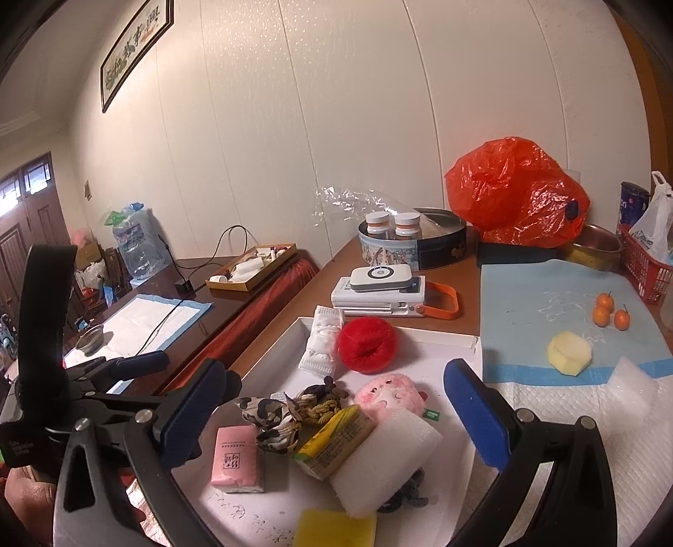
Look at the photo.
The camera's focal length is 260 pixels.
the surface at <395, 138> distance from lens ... 65 cm
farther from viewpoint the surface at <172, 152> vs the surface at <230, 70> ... the surface at <172, 152>
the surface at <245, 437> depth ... 21 cm
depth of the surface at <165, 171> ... 108 cm
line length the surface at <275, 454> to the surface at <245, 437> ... 4 cm
